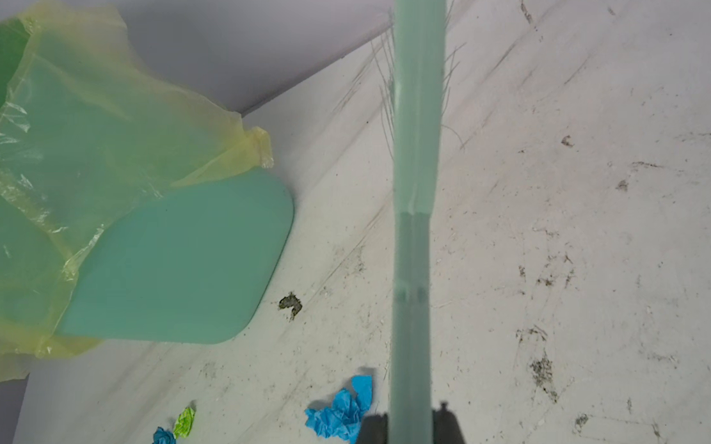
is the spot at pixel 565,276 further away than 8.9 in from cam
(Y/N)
Y
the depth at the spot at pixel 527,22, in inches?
15.3 in
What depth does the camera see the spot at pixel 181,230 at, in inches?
15.0 in
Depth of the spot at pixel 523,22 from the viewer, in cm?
39.1 cm
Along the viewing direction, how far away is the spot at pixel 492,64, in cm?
39.9 cm
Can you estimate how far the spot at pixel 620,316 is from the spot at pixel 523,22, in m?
0.267 m
